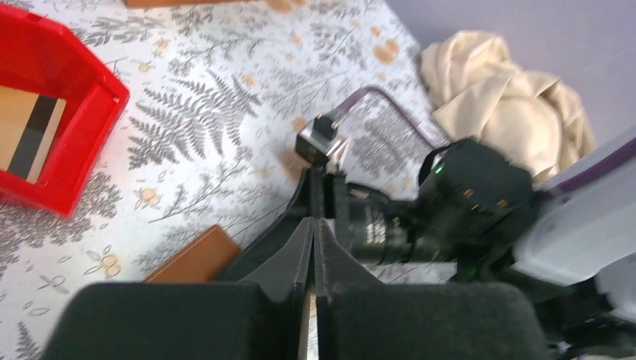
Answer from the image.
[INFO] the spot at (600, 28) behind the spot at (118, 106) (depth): 0.19 metres
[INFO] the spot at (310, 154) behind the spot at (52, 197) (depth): 0.10 metres
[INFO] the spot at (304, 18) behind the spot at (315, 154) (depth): 0.17 metres
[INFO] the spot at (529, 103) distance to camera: 0.47 metres
